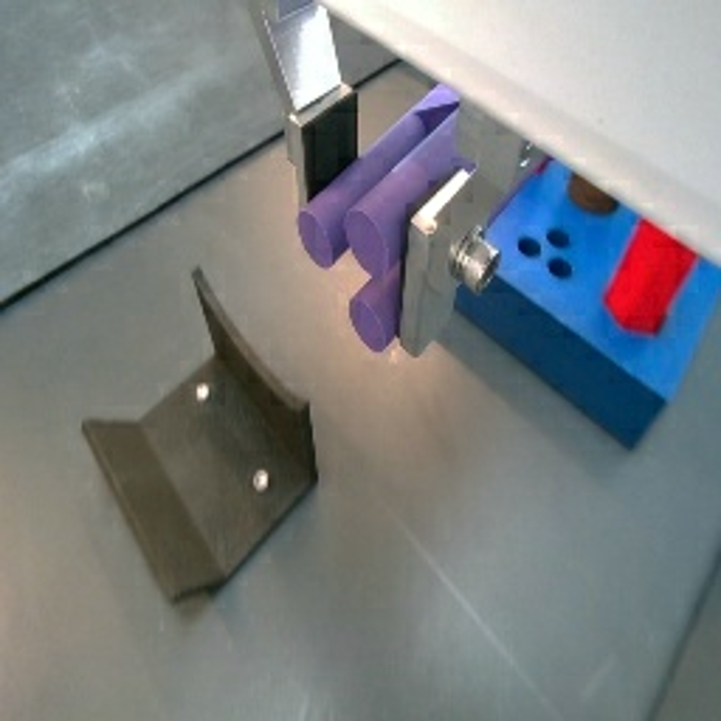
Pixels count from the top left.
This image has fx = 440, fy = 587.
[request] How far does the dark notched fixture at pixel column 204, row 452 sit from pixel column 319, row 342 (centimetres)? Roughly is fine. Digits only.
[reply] 11
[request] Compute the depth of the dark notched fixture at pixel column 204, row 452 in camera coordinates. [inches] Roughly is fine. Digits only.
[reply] 12
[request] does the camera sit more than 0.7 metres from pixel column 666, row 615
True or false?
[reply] False.
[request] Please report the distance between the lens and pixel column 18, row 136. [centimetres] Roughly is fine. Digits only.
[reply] 39
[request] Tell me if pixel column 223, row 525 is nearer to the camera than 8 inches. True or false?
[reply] False.
